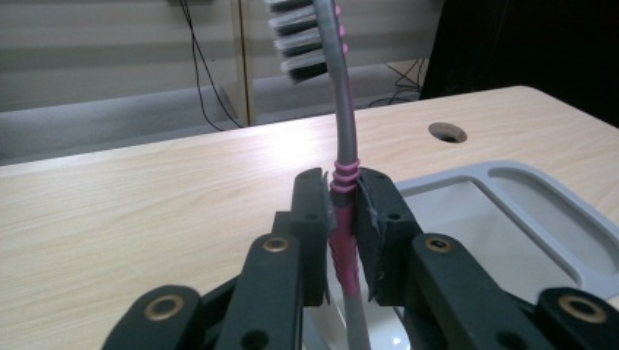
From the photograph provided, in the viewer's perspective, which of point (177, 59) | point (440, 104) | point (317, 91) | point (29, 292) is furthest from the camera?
point (317, 91)

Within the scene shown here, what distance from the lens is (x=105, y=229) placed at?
26.4 cm

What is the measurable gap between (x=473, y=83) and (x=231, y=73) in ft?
3.506

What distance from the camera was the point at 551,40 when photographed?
1.090 m

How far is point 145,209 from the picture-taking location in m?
0.284

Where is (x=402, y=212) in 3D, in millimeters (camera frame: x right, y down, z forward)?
(23, 9, 80)

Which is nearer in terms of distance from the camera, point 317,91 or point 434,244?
point 434,244

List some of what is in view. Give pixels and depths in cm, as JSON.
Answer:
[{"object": "grey-and-pink plastic toothbrush", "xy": [345, 181], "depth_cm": 9.7}]

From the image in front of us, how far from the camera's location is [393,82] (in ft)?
6.683

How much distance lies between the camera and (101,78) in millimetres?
1176

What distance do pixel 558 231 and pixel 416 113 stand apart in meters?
0.317

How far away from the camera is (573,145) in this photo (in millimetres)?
412

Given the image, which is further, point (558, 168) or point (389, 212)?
point (558, 168)

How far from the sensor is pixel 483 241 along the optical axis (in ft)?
0.666

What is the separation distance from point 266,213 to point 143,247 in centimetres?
10.3

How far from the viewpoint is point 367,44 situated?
1578 millimetres

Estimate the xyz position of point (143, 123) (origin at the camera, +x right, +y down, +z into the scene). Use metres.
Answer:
(-0.809, -0.254, 1.537)

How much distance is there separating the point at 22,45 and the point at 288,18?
137.5 centimetres
